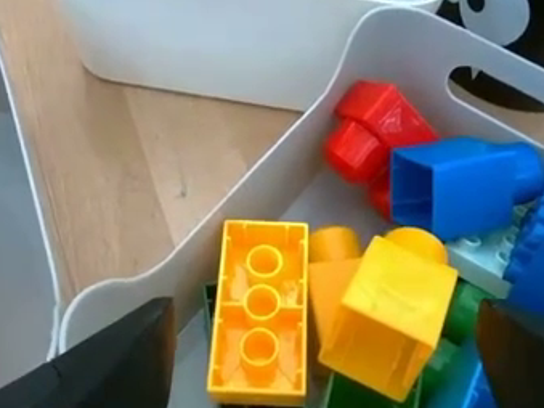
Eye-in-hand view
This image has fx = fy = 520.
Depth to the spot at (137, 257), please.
9.3 inches
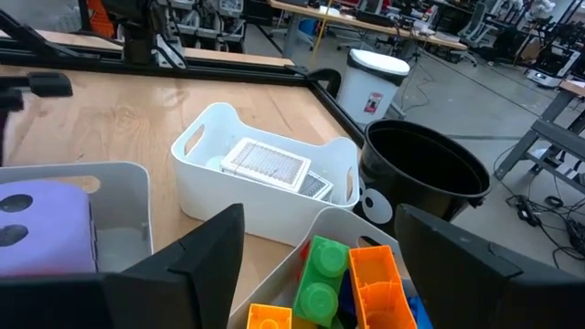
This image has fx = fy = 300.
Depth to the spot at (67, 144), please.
14.5 inches
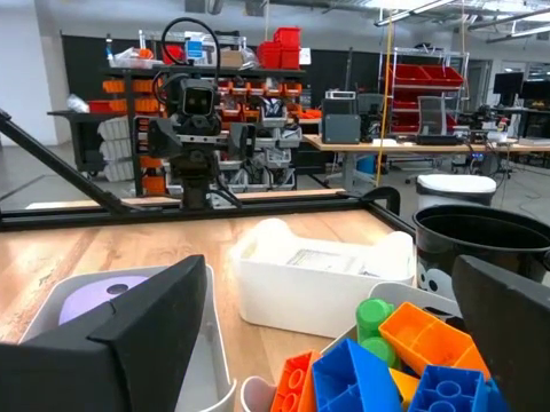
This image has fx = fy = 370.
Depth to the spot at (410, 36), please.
192.4 inches
